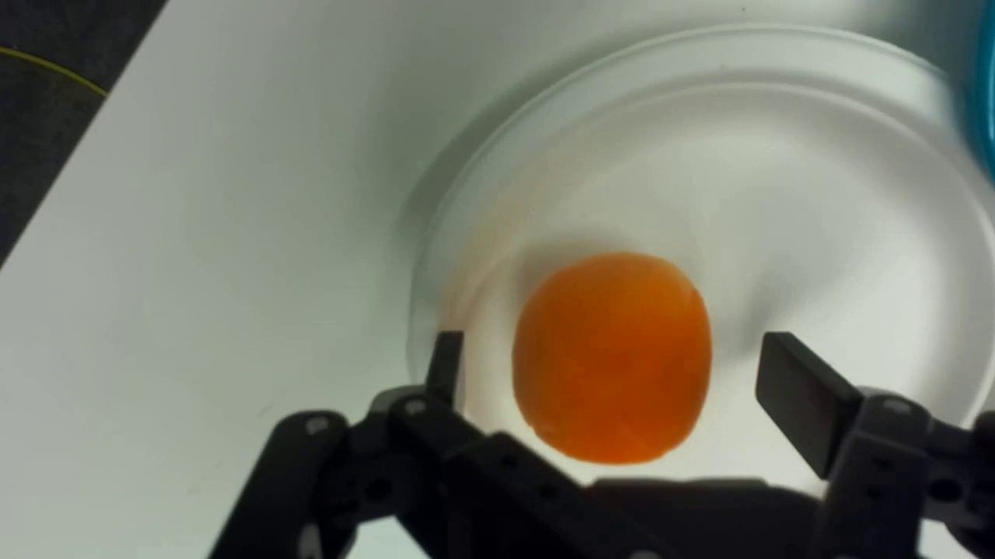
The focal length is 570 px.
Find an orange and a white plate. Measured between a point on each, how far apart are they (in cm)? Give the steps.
Orange: pixel (612, 338), depth ~ 13.6 cm
White plate: pixel (748, 152), depth ~ 15.2 cm
Gap across the image ~ 6.2 cm
Depth gap = 15.2 - 13.6 = 1.6 cm
Straight-line distance = sqrt(gap across the image**2 + depth gap**2) = sqrt(6.2**2 + 1.6**2) = 6.4 cm
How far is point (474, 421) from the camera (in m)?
0.192
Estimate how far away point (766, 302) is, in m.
0.167
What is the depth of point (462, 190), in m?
0.155
